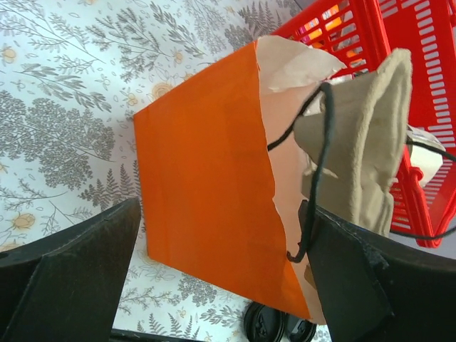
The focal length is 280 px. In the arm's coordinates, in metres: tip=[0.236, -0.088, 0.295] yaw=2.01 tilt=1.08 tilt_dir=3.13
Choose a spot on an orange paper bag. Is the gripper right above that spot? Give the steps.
Orange paper bag: at (222, 199)
Going straight down, the gripper lands at: (89, 193)
Offset right in the image ≈ 0.061 m
Offset up in the image ≈ -0.001 m
Image right, in the arm's axes = (cos(yaw), sin(yaw)) = (cos(2.01), sin(2.01)) = (-0.425, 0.905)
Image up, in the arm's axes = (-sin(yaw), cos(yaw)) = (-0.905, -0.425)
Move = offset right × image right + offset up × image up = 0.061 × (-0.425, 0.905) + (-0.001) × (-0.905, -0.425) = (-0.025, 0.056) m
New position = tip + move = (0.236, -0.088) + (-0.025, 0.056) = (0.211, -0.032) m
Distance to move = √((-0.025)² + 0.056²) = 0.061 m
Lined up (within 0.02 m)? 0.061 ≥ 0.02, so no
